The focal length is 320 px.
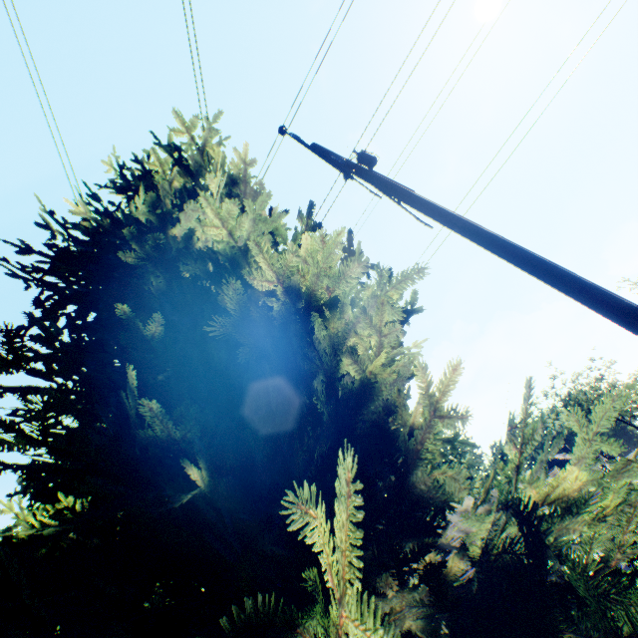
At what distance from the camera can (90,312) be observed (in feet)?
12.0

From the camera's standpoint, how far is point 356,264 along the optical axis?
6.70 feet

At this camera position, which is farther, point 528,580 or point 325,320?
point 325,320

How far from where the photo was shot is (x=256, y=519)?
1876 mm

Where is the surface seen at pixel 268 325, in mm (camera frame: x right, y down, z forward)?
(-260, 34, 1649)

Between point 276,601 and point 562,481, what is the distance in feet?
4.72

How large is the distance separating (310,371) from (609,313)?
281 centimetres

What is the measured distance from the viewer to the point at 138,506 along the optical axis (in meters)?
1.76

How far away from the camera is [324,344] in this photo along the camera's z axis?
1.98 metres

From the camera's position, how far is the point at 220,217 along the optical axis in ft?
7.68

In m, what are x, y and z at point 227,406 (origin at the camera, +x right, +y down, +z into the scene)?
(-0.72, 0.69, 2.51)

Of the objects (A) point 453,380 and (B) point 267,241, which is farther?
(B) point 267,241

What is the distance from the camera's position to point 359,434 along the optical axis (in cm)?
186

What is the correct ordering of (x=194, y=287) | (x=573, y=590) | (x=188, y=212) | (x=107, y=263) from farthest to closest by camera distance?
(x=107, y=263), (x=188, y=212), (x=194, y=287), (x=573, y=590)

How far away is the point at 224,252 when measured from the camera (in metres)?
2.35

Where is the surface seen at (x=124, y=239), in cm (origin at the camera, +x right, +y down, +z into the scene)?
(-207, -84, 339)

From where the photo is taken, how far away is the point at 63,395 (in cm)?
211

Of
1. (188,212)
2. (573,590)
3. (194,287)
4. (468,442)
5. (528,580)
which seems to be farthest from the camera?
(188,212)

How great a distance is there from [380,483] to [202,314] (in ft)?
6.43

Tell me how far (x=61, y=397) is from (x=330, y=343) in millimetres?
1837

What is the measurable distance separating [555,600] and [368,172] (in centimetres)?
580

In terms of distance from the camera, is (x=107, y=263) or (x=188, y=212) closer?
(x=188, y=212)

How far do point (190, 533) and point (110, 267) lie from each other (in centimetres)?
296
